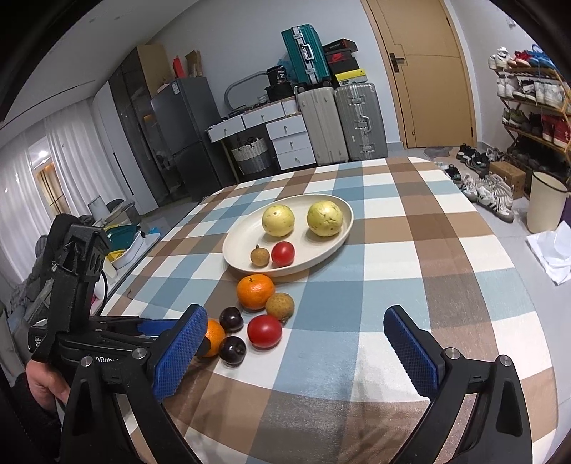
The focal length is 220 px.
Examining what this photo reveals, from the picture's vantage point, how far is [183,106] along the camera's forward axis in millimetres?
1794

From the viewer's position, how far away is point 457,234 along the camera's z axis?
0.233 meters

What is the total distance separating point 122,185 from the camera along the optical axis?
2.861 metres

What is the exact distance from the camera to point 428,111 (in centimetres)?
175.1

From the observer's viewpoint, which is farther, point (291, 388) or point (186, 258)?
point (186, 258)

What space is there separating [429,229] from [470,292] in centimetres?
11.7

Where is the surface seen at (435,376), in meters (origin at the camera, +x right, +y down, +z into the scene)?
(0.049, 0.046, 0.056)

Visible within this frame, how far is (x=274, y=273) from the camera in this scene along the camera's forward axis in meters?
0.244

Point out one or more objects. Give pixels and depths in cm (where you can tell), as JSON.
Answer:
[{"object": "shoe rack", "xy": [531, 106]}, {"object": "cream bin", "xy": [546, 199]}, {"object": "tomato", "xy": [264, 331], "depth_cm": 18.0}]

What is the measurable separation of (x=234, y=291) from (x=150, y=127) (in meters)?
3.167

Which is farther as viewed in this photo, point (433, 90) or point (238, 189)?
point (433, 90)

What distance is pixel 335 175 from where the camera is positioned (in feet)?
1.688

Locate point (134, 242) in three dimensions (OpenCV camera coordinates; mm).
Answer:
(-708, -20, 767)

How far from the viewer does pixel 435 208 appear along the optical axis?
0.960 ft

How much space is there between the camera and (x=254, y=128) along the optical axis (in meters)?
2.180

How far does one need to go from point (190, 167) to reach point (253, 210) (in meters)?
2.358

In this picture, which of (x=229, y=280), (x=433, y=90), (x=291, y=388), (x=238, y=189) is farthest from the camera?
(x=433, y=90)

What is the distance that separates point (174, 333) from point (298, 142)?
2.076m
